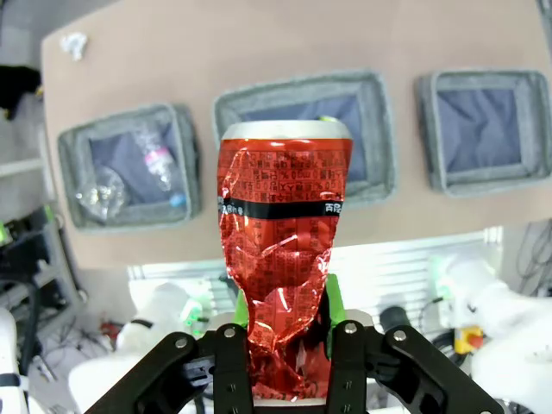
### Find the depth of point column 278, row 54. Roughly is fine.
21 inches

### Give me the range from the camera to point column 121, row 138. Roughly is fine.
23 inches

### Camera distance of point column 434, row 146? Roughly is fine.
19 inches

### Checking: how far is point column 117, row 95 from my camera right now? Roughly is fine.
23 inches

### Which one is less deep in the scene, point column 307, row 97 or point column 283, row 285?
point column 283, row 285

### i need the depth for point column 509, row 178
Roughly is fine.
20 inches

### What's the straight distance from point column 117, row 95 over to point column 509, row 178? Roughly is fine.
33 inches

